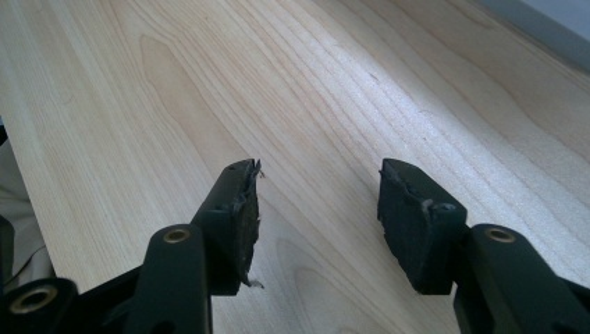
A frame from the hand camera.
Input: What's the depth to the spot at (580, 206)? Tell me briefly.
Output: Maybe 106 mm.
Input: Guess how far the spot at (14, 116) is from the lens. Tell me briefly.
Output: That's 222 mm.
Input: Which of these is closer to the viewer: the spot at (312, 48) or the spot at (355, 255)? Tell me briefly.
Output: The spot at (355, 255).
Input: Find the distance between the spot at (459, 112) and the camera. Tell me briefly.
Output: That's 125 mm.
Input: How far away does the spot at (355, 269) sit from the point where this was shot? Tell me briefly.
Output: It's 126 mm away.
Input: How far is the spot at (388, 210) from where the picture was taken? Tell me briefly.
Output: Maybe 92 mm.
